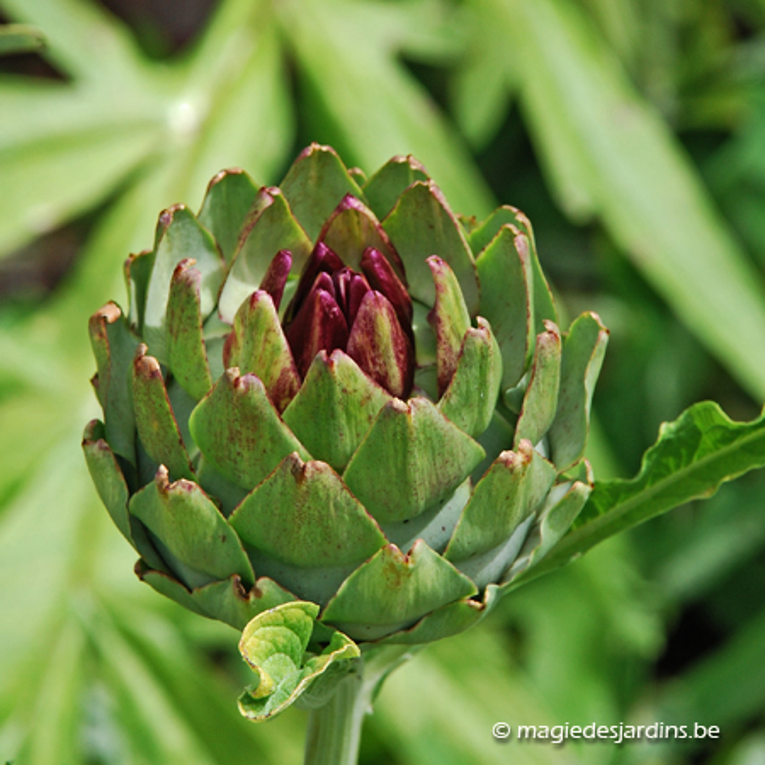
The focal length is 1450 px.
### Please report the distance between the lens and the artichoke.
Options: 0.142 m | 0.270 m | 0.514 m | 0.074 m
0.270 m

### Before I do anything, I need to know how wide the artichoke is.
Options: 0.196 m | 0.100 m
0.100 m

